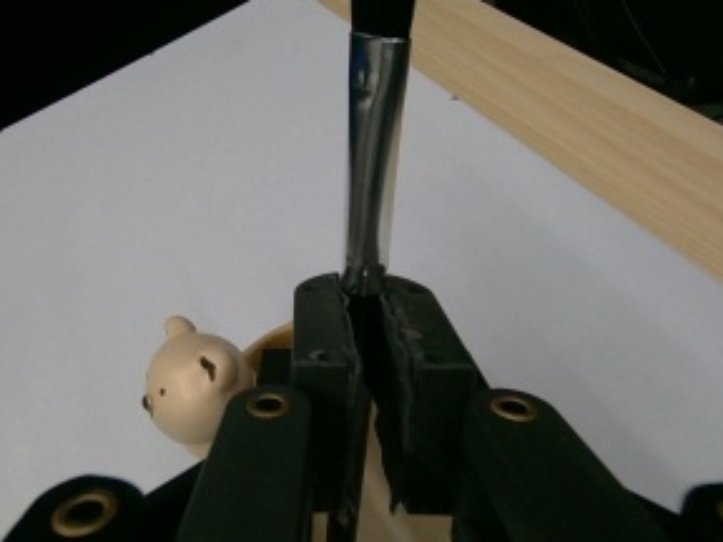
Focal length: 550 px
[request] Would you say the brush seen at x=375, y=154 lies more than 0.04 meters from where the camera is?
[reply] yes
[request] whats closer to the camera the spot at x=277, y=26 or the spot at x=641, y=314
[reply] the spot at x=641, y=314
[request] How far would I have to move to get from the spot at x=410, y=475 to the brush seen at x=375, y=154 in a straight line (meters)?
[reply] ~0.047 meters
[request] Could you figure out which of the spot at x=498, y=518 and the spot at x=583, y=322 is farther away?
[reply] the spot at x=583, y=322
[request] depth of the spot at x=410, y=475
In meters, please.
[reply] ~0.077 meters
